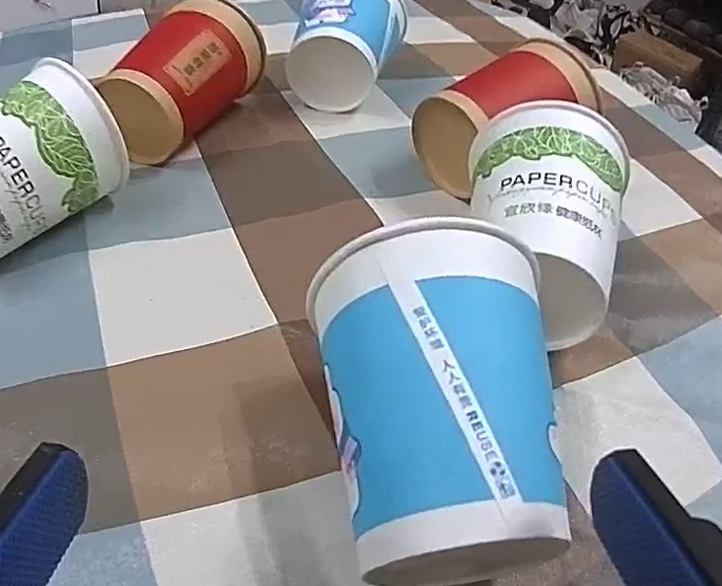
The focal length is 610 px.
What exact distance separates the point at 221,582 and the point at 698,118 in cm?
165.3

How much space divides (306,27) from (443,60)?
0.481 ft

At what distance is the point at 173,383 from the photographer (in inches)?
8.00

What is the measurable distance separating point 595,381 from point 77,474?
188mm

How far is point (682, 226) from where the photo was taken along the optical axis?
0.314 metres

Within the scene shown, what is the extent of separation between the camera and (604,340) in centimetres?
24.0

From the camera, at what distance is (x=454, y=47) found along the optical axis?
469 millimetres

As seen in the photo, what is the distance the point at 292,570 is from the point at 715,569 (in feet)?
0.395

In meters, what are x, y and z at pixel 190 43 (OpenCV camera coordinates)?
(-0.087, -0.128, 0.285)

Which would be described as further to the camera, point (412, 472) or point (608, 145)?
point (608, 145)

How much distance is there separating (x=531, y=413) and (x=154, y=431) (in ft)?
0.394

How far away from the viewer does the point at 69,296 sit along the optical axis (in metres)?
0.227

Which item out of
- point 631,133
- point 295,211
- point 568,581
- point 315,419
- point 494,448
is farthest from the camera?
point 631,133

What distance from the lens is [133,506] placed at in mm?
167

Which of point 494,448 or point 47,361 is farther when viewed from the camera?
point 47,361

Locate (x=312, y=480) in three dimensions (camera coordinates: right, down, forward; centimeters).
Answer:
(-1.5, 5.9, 18.3)

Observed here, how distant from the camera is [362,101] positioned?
35.2 centimetres

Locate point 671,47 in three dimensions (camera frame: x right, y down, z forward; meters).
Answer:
(0.932, -0.720, 1.532)

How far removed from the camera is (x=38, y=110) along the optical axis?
21.7 cm

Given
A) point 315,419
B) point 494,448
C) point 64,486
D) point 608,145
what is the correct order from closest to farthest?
point 64,486 < point 494,448 < point 315,419 < point 608,145

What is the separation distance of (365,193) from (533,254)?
0.443 feet

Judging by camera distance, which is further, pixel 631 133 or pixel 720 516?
pixel 631 133

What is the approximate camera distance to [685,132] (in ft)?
1.357
